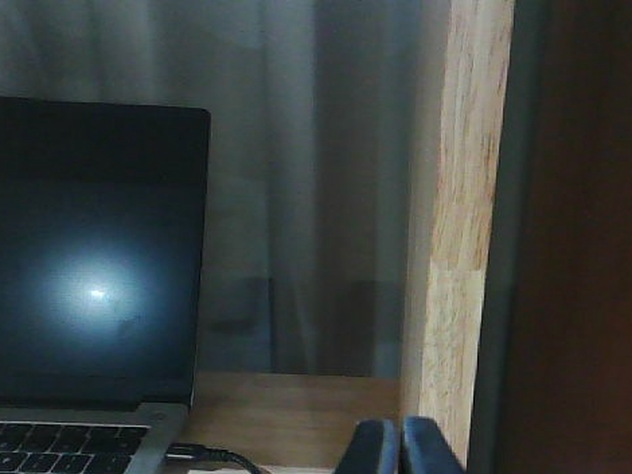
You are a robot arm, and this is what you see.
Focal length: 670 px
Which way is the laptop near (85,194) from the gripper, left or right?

left

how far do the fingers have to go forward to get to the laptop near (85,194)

38.0 cm

